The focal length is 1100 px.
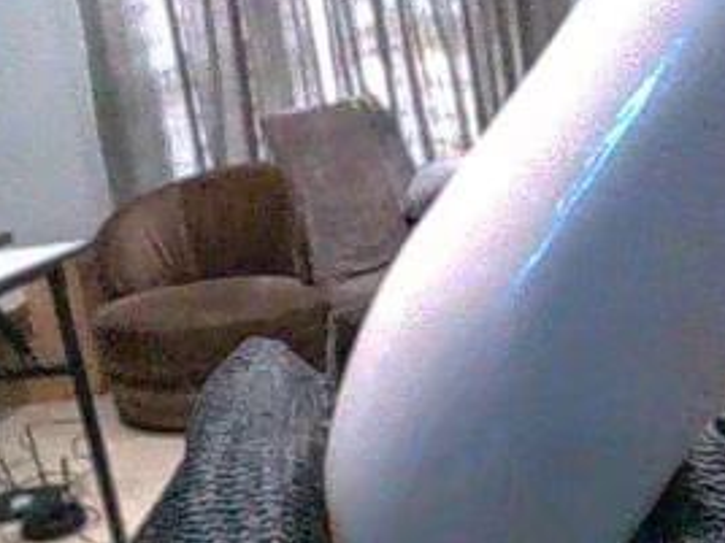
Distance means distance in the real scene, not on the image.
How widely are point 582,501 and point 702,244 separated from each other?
17 millimetres

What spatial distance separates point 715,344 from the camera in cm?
6.6

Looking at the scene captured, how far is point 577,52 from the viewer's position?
0.229ft

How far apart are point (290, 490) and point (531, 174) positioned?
2.6 cm

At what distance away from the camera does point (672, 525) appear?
0.067m

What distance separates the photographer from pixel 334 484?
0.239 ft

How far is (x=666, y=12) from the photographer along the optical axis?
6.6 cm

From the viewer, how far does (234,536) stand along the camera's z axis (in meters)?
0.065

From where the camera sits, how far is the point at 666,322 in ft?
0.213

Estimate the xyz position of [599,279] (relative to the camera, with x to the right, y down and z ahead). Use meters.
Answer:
(0.014, 0.001, 0.065)

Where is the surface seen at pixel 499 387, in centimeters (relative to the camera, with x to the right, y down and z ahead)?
(0.8, 0.7, 6.6)

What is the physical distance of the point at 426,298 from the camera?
70mm

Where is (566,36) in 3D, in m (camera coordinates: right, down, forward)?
(0.013, -0.015, 0.072)

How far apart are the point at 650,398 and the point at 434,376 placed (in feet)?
0.043

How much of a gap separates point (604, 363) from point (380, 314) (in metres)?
0.017

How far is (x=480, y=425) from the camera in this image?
0.066 m
